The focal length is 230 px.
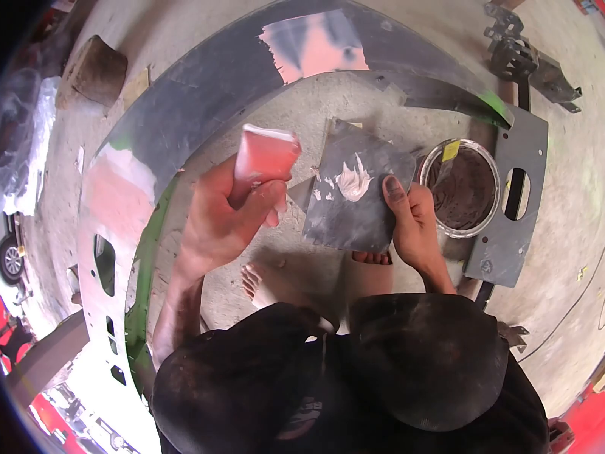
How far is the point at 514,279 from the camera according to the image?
38.4 centimetres

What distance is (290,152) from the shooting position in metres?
0.181

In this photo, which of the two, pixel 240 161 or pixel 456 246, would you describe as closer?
pixel 240 161

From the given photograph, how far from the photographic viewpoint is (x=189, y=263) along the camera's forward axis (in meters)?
0.201

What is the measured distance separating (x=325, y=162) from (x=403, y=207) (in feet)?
0.310

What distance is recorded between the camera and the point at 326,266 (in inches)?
22.62

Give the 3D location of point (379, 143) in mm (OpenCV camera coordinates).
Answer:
(77, -86, 218)

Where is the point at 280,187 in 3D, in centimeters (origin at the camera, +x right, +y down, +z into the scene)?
(-2.0, -3.6, 20.9)

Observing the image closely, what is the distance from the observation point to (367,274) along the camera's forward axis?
0.536 meters

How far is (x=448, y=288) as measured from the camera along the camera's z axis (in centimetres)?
24.9

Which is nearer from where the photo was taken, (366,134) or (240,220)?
(240,220)

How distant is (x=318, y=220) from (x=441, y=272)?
0.535 feet

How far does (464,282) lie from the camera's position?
52.4 cm

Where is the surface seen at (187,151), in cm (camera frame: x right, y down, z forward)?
(-16.2, -10.3, 28.3)

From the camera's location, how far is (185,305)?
241 mm

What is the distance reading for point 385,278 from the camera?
528mm

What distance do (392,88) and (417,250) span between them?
448 millimetres

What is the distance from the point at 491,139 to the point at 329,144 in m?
0.501

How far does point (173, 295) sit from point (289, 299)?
375 mm

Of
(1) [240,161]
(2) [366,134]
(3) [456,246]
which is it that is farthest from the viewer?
(3) [456,246]

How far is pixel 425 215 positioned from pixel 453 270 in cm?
44.5

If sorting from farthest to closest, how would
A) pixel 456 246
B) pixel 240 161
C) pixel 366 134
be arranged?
pixel 456 246 → pixel 366 134 → pixel 240 161
